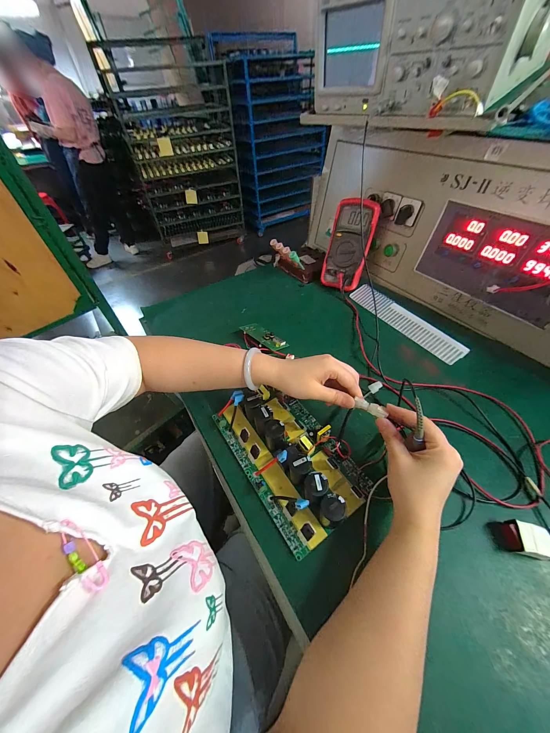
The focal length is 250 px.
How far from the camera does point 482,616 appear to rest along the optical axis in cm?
26.5

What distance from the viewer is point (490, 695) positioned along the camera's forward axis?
232 millimetres

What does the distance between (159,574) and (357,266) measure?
64.9 cm

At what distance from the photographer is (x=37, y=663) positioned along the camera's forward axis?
0.14 meters

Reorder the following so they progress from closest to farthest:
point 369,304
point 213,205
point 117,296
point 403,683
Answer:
point 403,683, point 369,304, point 117,296, point 213,205

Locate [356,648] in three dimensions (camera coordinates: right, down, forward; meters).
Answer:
(0.071, 0.247, 0.223)

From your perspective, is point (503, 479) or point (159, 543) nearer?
point (159, 543)

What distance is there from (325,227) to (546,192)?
468 millimetres

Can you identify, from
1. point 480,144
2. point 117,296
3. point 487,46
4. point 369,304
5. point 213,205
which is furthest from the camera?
point 213,205

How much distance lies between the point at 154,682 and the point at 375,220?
2.416ft

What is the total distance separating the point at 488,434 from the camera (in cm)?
38.8

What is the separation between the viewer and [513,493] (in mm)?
334

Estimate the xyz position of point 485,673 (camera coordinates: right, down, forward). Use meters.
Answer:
(0.199, 0.291, 0.241)

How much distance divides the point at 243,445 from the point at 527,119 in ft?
2.45

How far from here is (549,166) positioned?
0.37 metres

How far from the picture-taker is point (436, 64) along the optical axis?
0.37 meters

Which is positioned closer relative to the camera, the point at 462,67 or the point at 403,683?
the point at 403,683

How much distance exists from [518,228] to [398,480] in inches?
18.05

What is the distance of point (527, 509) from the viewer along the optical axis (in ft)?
1.05

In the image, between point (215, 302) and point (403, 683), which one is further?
point (215, 302)

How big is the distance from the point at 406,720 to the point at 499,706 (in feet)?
0.38

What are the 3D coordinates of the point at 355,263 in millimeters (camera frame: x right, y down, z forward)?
(193, -249, 612)

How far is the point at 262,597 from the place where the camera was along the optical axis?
412 millimetres
